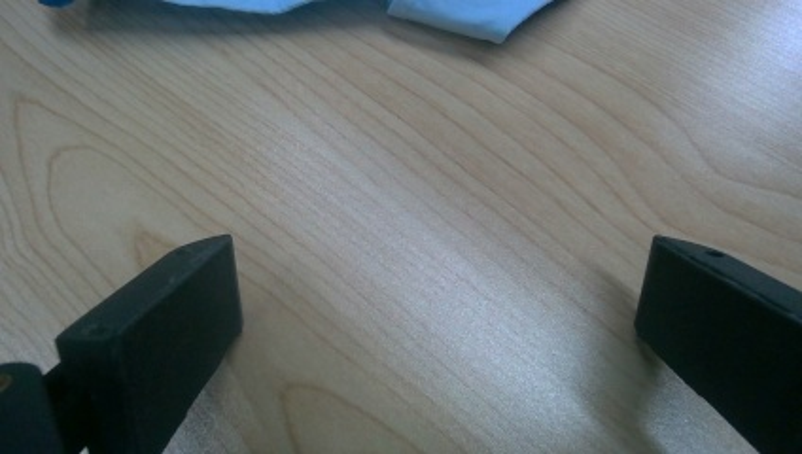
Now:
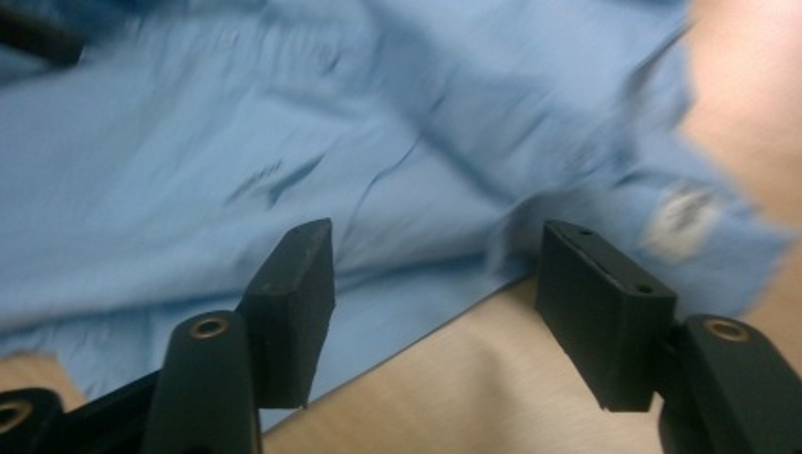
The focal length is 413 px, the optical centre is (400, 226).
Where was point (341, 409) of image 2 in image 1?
[477, 175]
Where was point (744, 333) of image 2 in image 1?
on the gripper
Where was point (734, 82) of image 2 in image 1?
out of view
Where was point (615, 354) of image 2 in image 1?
on the gripper
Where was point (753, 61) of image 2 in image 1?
out of view
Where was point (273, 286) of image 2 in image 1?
on the gripper
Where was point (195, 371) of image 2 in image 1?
on the gripper
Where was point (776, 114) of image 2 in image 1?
out of view
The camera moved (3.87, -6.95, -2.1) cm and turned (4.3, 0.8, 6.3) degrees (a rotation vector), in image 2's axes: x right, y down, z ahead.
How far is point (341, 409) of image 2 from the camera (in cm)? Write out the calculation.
In image 1: (477, 175)
Lens distortion: small
Corrected for the turn = (477, 175) rotated by (-4.3, -0.8, -6.3) degrees = (466, 199)
Shift in y = 199 − 409 = -210 px
Pixels from centre = 199 − 226 = -27 px
Depth = (focal length × move down − pixels from centre × move ahead) ÷ shift = (413 × (-6.95) − (-27) × (-2.1)) ÷ (-210) = (-2870.35 − 56.7) ÷ (-210) = -2927.05 ÷ (-210) = 13.9 cm
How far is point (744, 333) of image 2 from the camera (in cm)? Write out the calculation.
In image 1: it moves with the camera, so can't triangulate
Depth by eye ≈ 6.4 cm
